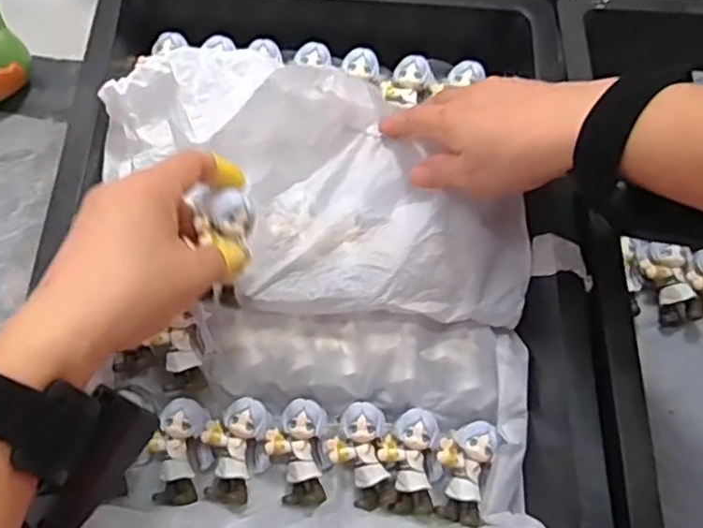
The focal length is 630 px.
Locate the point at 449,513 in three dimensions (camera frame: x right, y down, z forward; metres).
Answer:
(0.060, 0.154, 0.379)

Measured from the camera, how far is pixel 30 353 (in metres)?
0.218

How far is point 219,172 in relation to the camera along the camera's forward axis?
1.102 feet

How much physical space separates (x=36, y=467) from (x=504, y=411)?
267 millimetres

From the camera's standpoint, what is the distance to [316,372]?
394 mm

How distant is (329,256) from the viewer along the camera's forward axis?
0.409m

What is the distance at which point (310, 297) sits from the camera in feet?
1.294

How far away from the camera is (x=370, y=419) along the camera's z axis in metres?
0.381

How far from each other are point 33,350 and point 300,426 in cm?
19.2

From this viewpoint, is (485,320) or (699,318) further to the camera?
(699,318)

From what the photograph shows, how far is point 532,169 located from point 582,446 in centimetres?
14.8

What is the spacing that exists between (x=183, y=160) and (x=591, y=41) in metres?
0.312

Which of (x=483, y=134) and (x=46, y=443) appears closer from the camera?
(x=46, y=443)

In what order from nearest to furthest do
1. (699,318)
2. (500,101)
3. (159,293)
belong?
1. (159,293)
2. (500,101)
3. (699,318)

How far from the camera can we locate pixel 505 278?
1.343 ft

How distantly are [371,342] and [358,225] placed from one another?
7.7 centimetres

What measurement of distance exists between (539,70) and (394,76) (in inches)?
4.10

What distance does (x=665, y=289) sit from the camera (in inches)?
18.22

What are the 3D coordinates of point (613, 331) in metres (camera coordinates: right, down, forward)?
(0.147, 0.040, 0.365)

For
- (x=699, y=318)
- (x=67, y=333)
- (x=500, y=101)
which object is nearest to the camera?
(x=67, y=333)

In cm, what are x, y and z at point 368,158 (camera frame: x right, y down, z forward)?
(1.0, -7.0, 44.0)

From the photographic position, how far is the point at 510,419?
384mm

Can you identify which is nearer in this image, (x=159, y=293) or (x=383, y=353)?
(x=159, y=293)
